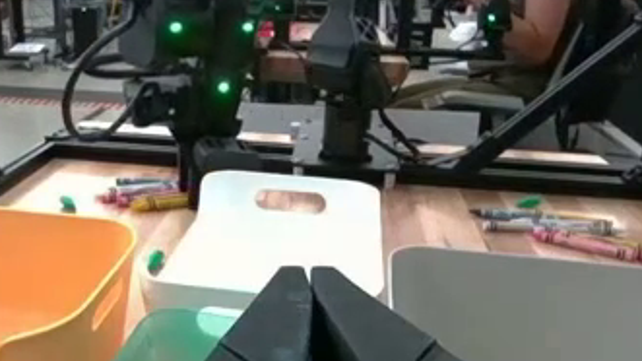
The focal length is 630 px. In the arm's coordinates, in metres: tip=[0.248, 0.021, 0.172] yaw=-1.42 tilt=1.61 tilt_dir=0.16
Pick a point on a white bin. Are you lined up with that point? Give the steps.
White bin: pixel (613, 340)
Spot straight below the gripper: below the image
Offset right in the image ≈ 0.220 m
Offset up in the image ≈ 0.249 m
Image right, in the arm's axes = (cos(yaw), sin(yaw)) = (cos(-1.42), sin(-1.42)) = (0.150, -0.989)
Image up, in the arm's axes = (-sin(yaw), cos(yaw)) = (0.989, 0.150)
Move = offset right × image right + offset up × image up = 0.220 × (0.150, -0.989) + 0.249 × (0.989, 0.150) = (0.279, -0.180) m
Goal = tip + move = (0.248, 0.021) + (0.279, -0.180) = (0.527, -0.159) m
Distance to move = √(0.279² + (-0.180)²) = 0.332 m
Lined up (within 0.02 m)? 0.332 ≥ 0.02, so no
